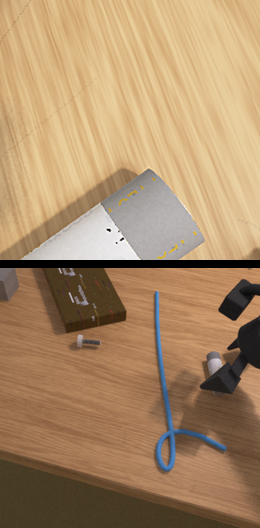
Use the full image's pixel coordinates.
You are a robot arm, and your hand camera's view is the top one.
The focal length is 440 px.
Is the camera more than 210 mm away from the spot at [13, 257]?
No.
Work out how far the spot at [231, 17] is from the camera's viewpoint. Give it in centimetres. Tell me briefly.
The z-distance from the camera to the spot at [231, 17] is 12.8 cm.
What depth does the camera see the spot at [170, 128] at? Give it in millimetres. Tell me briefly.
Looking through the camera, the spot at [170, 128] is about 121 mm away.
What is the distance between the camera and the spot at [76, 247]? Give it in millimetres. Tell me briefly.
Along the camera's viewing axis, the spot at [76, 247] is 95 mm out.
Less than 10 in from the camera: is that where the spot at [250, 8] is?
Yes.
